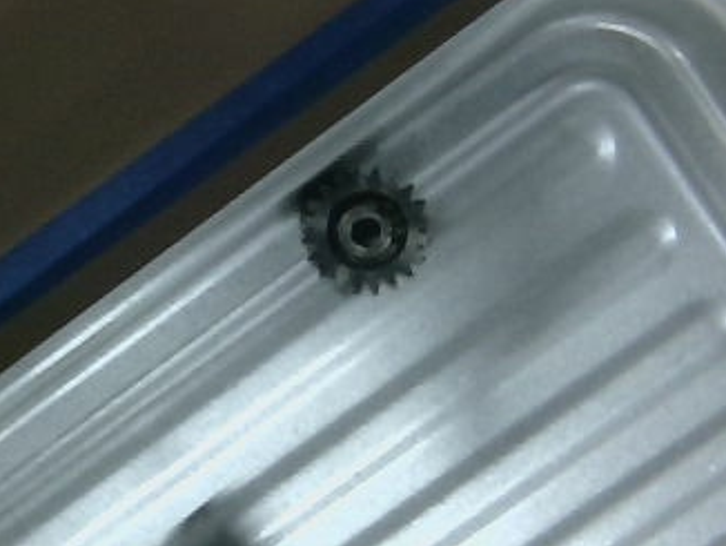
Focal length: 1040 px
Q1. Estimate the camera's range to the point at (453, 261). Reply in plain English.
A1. The point at (453, 261) sits about 7 inches away.

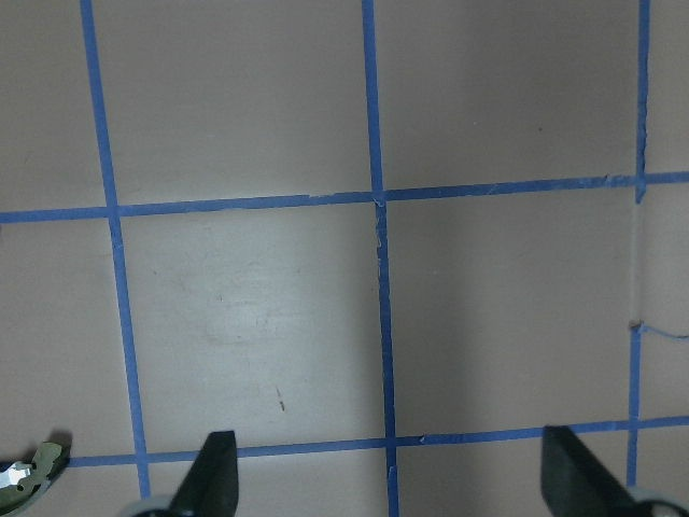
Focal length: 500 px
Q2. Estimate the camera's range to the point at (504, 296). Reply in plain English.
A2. The point at (504, 296) sits about 19 inches away.

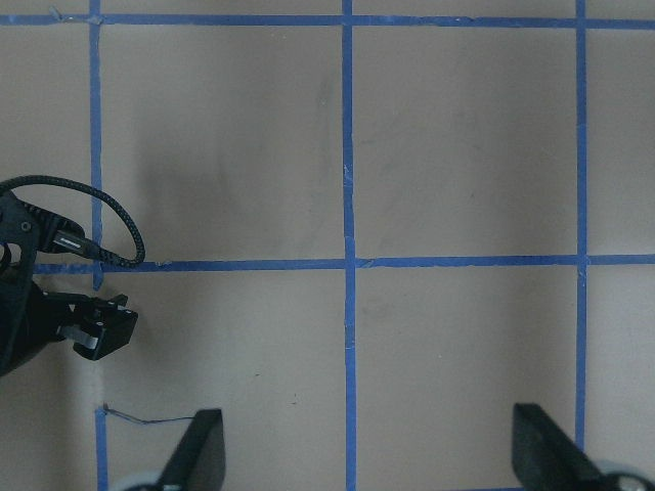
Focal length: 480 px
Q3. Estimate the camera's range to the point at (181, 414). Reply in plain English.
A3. The point at (181, 414) sits about 19 inches away.

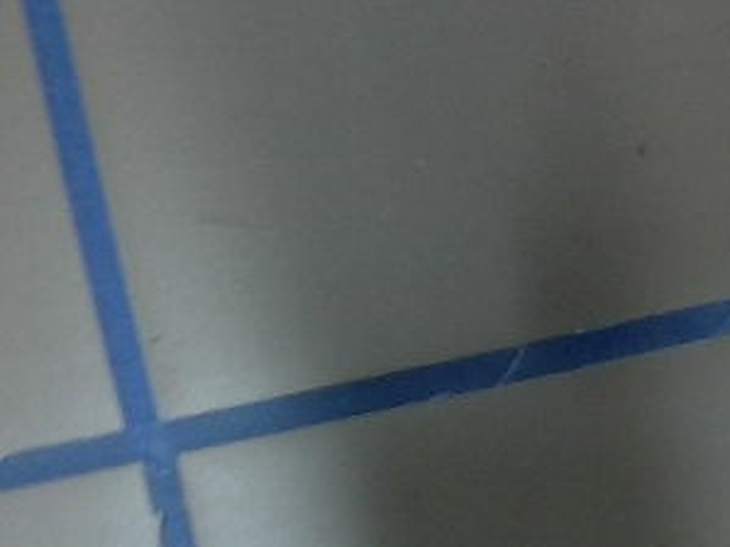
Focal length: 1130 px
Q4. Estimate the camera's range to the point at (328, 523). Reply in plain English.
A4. The point at (328, 523) sits about 13 inches away.

